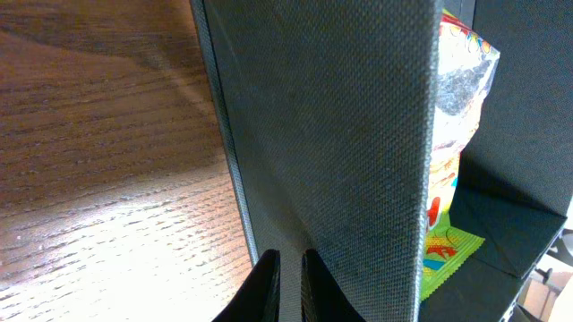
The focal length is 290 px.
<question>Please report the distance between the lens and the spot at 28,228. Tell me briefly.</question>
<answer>From the lens, the spot at 28,228 is about 85mm away.</answer>
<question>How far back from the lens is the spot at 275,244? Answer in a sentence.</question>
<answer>The distance from the camera to the spot at 275,244 comes out to 113mm.</answer>
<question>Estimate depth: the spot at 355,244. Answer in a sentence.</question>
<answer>Along the camera's viewing axis, the spot at 355,244 is 73mm out.</answer>
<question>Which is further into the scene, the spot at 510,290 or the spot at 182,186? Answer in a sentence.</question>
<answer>Of the spot at 510,290 and the spot at 182,186, the one farther from the camera is the spot at 510,290.</answer>
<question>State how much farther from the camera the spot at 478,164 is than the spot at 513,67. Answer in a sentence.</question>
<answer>How much farther the spot at 478,164 is than the spot at 513,67 from the camera: 38mm.</answer>
